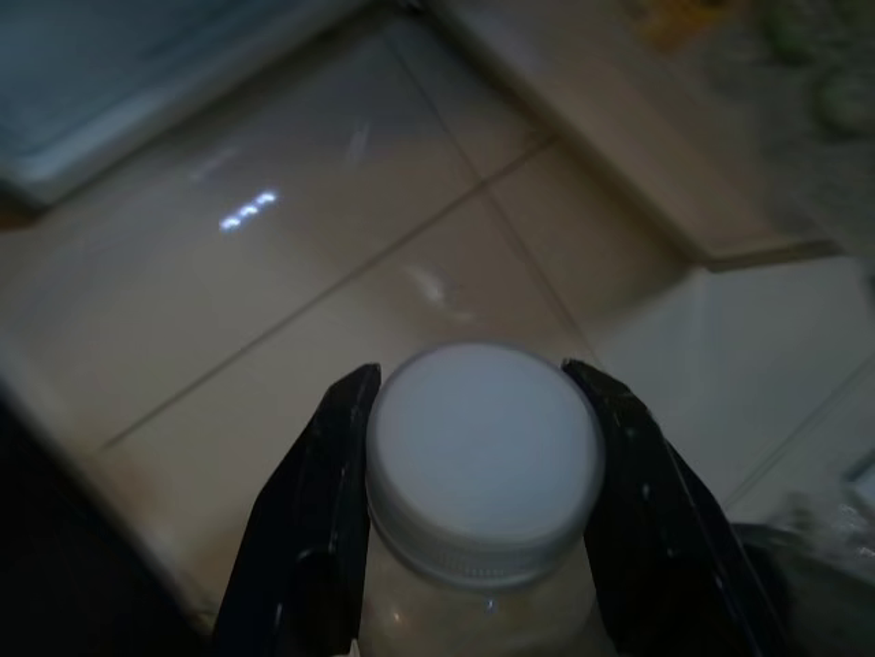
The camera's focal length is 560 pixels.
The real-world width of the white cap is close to 3 cm.
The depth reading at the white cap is 8 cm.
